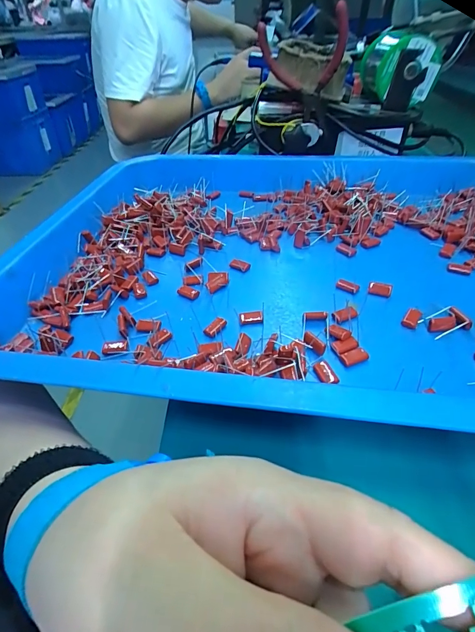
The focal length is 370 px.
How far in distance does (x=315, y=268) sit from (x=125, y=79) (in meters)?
0.777

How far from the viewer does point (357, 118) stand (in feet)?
1.418

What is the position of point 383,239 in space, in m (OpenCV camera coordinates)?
(0.129, -0.068, 0.324)

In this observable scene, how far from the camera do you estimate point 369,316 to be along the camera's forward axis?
247 mm

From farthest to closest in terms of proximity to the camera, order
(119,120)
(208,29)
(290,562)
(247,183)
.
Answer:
(208,29) → (119,120) → (247,183) → (290,562)

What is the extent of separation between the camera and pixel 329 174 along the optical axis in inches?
15.36

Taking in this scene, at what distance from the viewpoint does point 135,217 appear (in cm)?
34.7

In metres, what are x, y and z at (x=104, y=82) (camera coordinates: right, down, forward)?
(-0.297, -0.523, 0.817)

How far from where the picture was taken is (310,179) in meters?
0.399

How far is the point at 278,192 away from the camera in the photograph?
39.8cm

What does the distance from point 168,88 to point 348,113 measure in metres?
0.659

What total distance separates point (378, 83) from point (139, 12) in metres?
0.639

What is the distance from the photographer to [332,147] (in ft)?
1.452

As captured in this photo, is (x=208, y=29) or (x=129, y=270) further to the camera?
(x=208, y=29)

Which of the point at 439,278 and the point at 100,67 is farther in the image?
the point at 100,67

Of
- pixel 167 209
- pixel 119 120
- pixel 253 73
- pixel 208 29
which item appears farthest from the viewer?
pixel 208 29

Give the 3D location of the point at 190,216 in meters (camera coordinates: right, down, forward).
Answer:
(-0.044, -0.094, 0.344)

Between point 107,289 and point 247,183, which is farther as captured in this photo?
point 247,183

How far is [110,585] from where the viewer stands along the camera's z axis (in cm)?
8.4

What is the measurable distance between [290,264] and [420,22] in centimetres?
40.0

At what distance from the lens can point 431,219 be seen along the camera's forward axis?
13.32 inches

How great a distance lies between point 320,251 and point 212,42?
4.000 feet

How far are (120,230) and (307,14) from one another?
447mm
